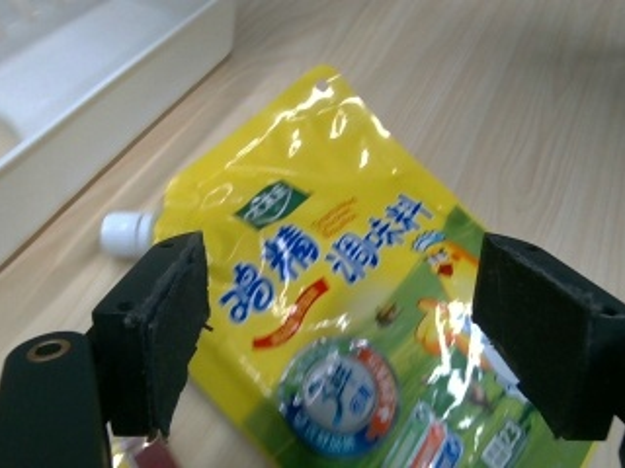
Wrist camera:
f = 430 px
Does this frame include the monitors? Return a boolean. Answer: False
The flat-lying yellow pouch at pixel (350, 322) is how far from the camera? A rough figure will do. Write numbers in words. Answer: Seventeen centimetres
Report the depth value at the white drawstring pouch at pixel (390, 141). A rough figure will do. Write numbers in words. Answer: No white drawstring pouch visible
